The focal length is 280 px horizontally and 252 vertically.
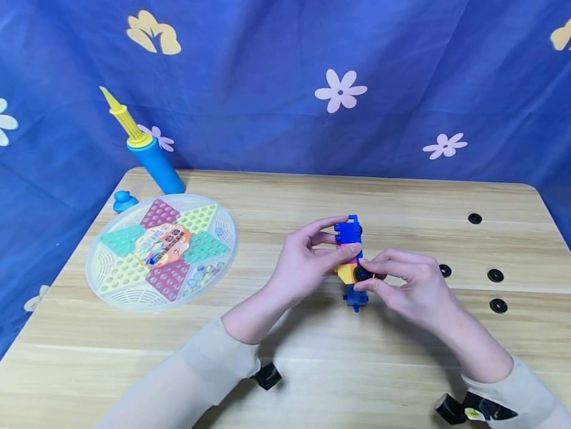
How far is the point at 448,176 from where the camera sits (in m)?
0.649

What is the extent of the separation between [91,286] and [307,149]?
0.490 metres

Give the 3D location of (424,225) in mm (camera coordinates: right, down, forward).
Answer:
(302, 27, 579)

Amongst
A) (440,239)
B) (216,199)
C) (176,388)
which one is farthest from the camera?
(216,199)

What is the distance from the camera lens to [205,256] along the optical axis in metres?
0.563

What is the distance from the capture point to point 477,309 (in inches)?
18.54

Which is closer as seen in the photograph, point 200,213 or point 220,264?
point 220,264

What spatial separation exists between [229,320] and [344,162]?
1.477 ft

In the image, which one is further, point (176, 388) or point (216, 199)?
point (216, 199)

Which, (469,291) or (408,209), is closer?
(469,291)

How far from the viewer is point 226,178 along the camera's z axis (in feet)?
2.283

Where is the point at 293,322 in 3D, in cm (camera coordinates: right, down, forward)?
(1.4, 20.8, 48.9)

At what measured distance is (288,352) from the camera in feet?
1.511

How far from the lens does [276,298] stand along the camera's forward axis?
35.0 centimetres

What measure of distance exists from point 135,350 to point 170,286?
0.117 meters

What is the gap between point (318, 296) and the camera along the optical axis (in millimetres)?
506

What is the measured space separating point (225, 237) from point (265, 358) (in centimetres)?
25.8

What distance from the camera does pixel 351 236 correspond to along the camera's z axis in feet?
1.259

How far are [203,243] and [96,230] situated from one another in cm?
22.5

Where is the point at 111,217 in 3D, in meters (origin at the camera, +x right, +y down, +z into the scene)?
(-0.363, 0.007, 0.638)

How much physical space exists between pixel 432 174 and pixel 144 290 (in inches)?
26.42

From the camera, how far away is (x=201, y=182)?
695mm

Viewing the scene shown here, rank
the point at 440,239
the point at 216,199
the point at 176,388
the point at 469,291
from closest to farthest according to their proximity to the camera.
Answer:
1. the point at 176,388
2. the point at 469,291
3. the point at 440,239
4. the point at 216,199
